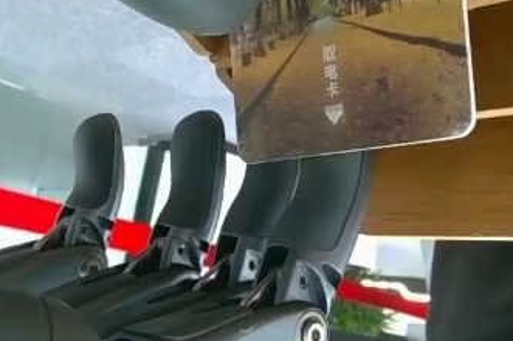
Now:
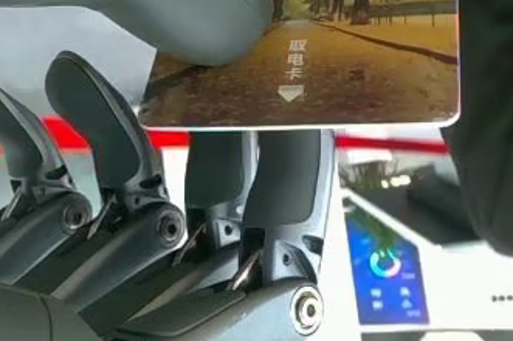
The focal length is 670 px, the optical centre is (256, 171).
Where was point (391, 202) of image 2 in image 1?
out of view
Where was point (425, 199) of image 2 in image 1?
out of view
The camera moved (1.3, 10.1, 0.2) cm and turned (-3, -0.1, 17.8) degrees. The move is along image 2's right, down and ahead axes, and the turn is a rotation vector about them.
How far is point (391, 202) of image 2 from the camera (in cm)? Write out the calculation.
Match in image 1: out of view, so can't triangulate
Depth ≈ 81.3 cm
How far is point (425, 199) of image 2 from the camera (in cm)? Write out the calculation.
Match in image 1: out of view, so can't triangulate
Depth ≈ 80.6 cm
